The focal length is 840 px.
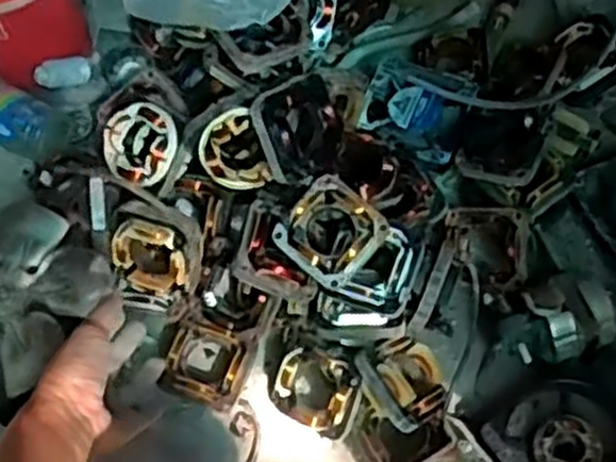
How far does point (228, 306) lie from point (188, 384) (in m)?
0.082

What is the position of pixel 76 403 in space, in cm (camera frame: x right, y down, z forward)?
(-14.6, 10.9, 53.4)

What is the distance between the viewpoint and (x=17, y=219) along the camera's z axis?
81.3cm

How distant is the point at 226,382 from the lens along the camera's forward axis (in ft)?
2.602

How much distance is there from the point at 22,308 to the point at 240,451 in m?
0.241

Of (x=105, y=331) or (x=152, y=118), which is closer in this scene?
(x=105, y=331)

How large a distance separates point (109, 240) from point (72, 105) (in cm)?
24.2

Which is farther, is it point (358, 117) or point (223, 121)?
point (358, 117)

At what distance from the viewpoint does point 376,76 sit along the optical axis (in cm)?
89.9

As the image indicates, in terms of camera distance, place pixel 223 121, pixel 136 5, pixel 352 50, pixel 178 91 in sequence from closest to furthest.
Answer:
pixel 136 5 → pixel 223 121 → pixel 178 91 → pixel 352 50

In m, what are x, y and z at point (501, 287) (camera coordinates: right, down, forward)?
(0.190, 0.056, 0.822)

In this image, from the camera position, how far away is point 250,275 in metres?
0.746

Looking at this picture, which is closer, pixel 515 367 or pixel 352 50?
pixel 515 367

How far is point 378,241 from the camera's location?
741mm

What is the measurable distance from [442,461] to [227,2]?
44.2cm

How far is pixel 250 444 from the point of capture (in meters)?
0.798

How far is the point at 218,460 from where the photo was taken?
2.607 ft

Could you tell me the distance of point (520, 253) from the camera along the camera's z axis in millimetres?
814

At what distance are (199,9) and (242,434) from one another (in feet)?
1.563

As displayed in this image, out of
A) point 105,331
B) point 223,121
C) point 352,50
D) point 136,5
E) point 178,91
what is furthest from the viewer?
point 352,50

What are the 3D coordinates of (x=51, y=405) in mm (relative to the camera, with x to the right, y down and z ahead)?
(-159, 108, 527)

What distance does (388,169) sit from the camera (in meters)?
0.795

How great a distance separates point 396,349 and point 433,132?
0.243 meters
